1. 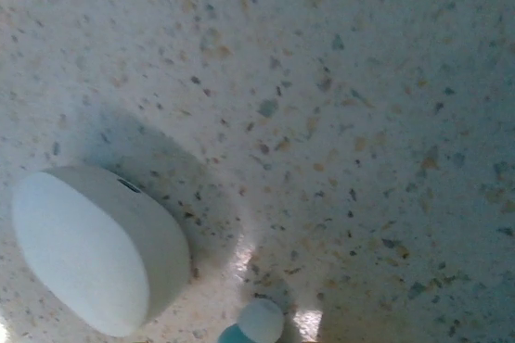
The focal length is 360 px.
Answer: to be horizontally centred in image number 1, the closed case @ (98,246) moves right.
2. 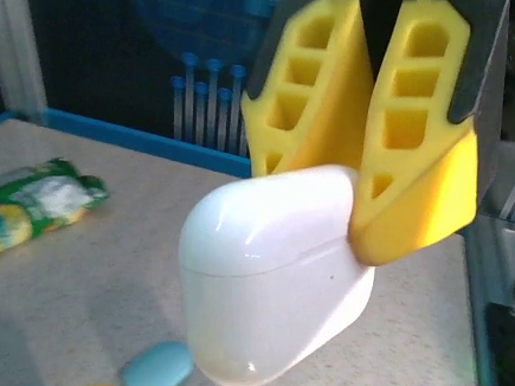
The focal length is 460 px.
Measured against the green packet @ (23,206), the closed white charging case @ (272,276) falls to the right in the image.
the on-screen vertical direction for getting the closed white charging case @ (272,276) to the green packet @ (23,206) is up
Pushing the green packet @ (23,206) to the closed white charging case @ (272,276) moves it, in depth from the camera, closer
